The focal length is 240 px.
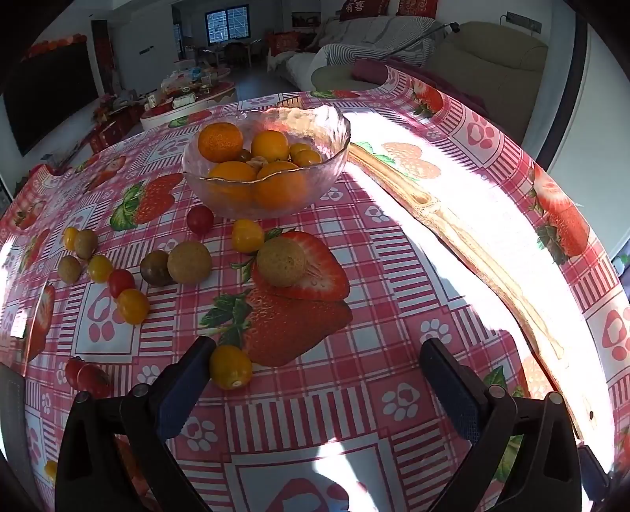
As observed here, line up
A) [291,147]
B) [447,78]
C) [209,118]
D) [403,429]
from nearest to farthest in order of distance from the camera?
[403,429] → [291,147] → [209,118] → [447,78]

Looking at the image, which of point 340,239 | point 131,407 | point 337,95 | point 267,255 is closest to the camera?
point 131,407

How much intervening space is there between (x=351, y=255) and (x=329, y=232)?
0.075 ft

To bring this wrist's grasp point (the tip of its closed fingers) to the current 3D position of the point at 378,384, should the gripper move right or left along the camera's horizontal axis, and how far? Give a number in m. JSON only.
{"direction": "right", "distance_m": 0.029}

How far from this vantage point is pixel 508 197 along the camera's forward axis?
0.553 feet

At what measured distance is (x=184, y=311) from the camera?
0.405 feet

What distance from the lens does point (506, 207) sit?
165 mm

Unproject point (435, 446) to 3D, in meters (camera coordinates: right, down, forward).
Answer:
(0.055, 0.083, 0.081)

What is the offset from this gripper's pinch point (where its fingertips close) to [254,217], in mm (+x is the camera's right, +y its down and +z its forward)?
(-38, -66, 12)

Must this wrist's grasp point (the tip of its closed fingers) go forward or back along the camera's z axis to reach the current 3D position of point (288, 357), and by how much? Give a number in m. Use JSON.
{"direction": "back", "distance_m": 0.020}

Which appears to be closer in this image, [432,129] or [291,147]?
[291,147]

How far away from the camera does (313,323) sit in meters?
0.121

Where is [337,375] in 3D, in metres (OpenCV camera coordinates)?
(0.009, 0.050, 0.105)

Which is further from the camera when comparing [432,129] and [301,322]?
[432,129]

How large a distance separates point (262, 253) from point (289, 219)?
5.1 centimetres

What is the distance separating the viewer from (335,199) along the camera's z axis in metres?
0.176

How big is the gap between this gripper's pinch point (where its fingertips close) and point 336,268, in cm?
3.9

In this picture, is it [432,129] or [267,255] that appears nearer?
[267,255]

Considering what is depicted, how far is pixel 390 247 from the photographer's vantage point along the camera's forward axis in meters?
0.149

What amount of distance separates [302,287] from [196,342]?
0.064 metres

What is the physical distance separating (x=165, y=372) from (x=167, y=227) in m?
0.133

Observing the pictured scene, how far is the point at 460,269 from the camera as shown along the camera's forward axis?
139mm

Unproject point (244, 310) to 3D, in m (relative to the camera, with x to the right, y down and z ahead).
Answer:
(-0.039, 0.022, 0.125)

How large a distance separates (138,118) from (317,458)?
362.6 cm

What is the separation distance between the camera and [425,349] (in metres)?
0.100

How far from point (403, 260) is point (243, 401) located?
0.392 feet

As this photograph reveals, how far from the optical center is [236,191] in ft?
0.388
